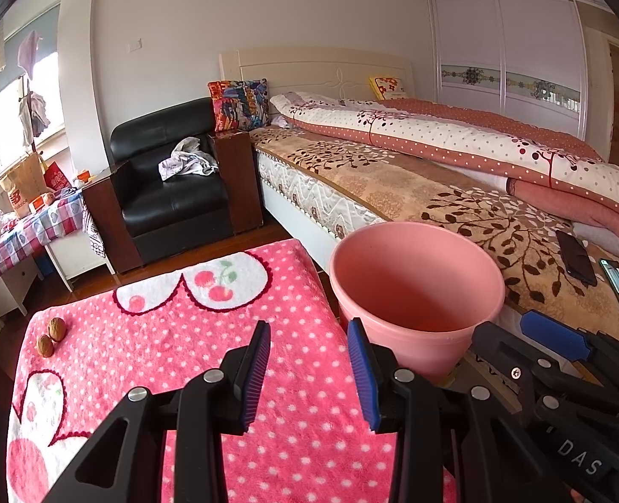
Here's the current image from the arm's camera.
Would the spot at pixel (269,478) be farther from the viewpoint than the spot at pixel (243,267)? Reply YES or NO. NO.
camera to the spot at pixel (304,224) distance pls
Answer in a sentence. The depth of the spot at pixel (304,224) is 38.8 inches.
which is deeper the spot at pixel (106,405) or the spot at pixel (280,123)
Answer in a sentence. Of the two, the spot at pixel (106,405) and the spot at pixel (280,123), the farther is the spot at pixel (280,123).
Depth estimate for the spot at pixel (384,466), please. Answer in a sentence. The distance from the camera to the spot at pixel (384,466) is 5.5 inches.
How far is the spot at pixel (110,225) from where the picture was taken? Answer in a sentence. The z-distance from the camera to the spot at pixel (110,225) is 40.1 inches.
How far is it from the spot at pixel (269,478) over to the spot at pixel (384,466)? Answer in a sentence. The distance of the spot at pixel (269,478) from the spot at pixel (384,466) is about 3.5 inches.
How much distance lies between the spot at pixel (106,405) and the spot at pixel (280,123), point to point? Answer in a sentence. The segment joining the spot at pixel (106,405) and the spot at pixel (280,123) has a length of 63.4 inches.
